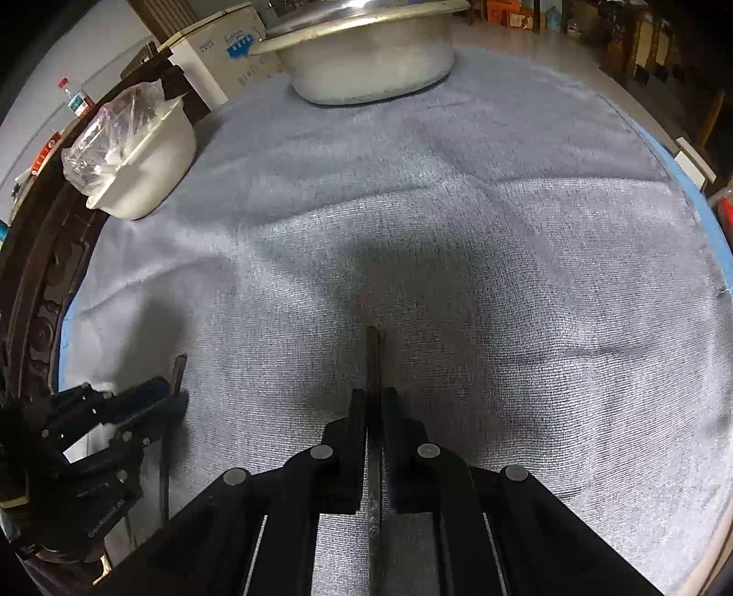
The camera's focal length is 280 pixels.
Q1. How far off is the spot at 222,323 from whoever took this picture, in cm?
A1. 16.0 cm

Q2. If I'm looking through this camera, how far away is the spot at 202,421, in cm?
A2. 14.3 cm

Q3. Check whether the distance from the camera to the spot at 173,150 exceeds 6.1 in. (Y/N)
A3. Y

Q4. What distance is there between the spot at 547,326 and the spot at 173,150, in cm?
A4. 38.2 cm

